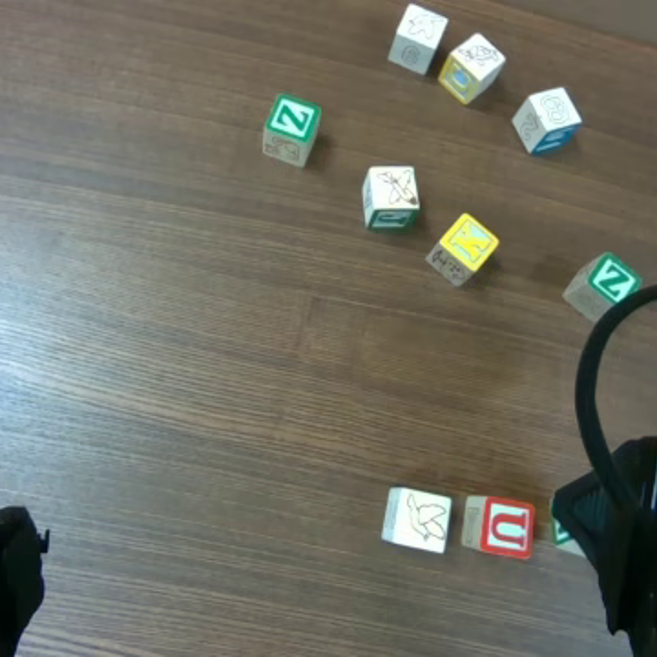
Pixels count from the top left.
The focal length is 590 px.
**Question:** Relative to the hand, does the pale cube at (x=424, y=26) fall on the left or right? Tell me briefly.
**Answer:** Confirmed: right.

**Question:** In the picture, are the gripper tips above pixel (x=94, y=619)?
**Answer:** Yes.

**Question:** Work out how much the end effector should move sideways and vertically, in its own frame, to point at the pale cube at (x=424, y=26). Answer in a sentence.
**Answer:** You'd move 2.7 in to the right and 3.2 in up.

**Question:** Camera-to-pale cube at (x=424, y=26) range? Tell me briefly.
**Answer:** Around 16.4 in.

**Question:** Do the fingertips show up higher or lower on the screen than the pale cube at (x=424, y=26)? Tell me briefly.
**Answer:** In the camera image, the fingertips appear lower than the pale cube at (x=424, y=26).

